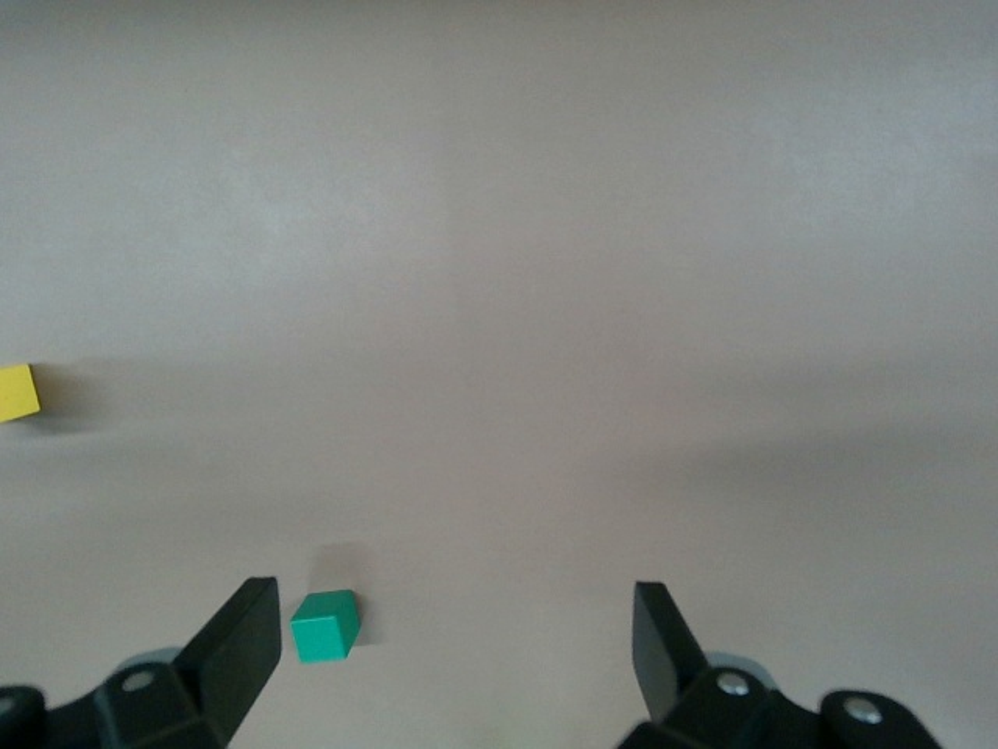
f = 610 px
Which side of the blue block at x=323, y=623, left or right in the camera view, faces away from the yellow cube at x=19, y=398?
right
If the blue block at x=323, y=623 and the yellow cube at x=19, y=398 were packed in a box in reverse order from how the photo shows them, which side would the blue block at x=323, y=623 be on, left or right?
left
